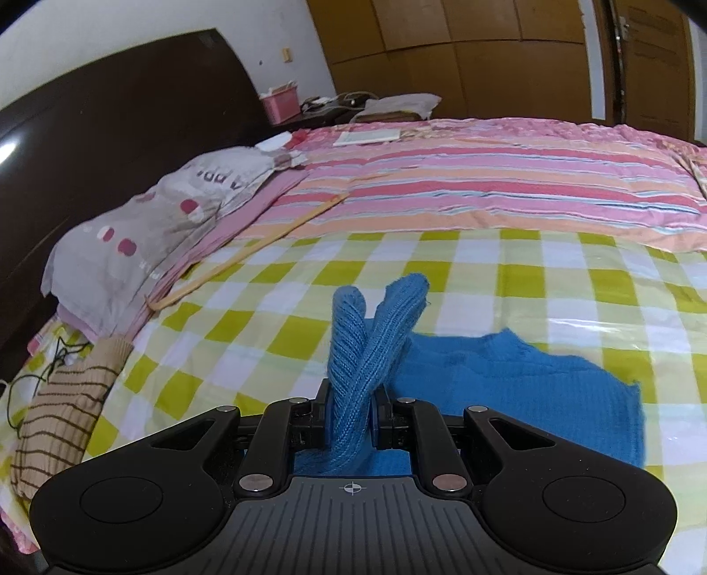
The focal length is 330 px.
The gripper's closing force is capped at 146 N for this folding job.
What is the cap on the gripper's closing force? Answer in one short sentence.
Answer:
The closing force is capped at 146 N.
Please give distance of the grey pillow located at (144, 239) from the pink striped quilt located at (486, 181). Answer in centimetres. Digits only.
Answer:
63.7
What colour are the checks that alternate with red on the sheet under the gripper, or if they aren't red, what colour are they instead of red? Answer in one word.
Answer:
Yellow-green
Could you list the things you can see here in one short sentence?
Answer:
I can see a black gripper, a blue knit item, a checked sheet, a striped pink cover, a spotted pillow, a dark headboard and a pink container.
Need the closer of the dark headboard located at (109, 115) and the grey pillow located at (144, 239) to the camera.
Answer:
grey pillow
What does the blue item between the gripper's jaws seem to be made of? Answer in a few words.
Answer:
Soft knitted fabric
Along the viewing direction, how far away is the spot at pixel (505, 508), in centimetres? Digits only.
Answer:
4.4
